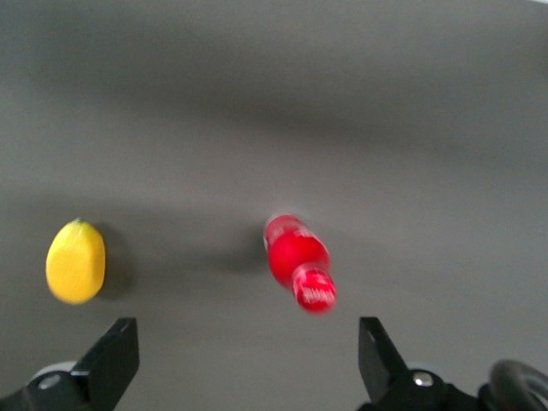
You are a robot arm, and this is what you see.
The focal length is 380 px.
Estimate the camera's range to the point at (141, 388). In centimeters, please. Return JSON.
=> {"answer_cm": 43.3}
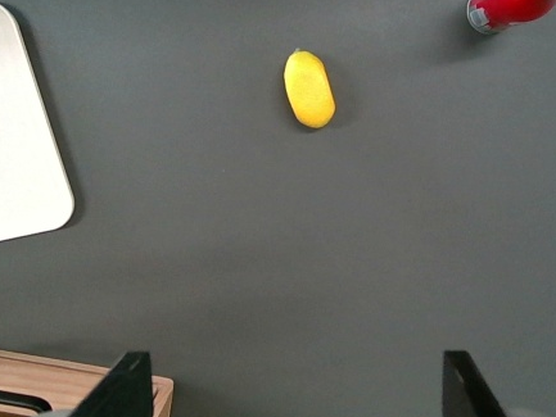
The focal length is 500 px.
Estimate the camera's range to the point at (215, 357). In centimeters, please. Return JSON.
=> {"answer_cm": 65.4}
